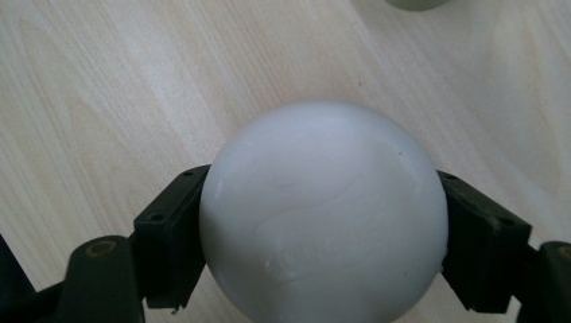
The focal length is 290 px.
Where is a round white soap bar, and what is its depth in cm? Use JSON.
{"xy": [323, 218], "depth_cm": 6.8}
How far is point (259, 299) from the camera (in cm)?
7.1
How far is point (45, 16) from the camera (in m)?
0.135
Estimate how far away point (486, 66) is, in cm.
12.2
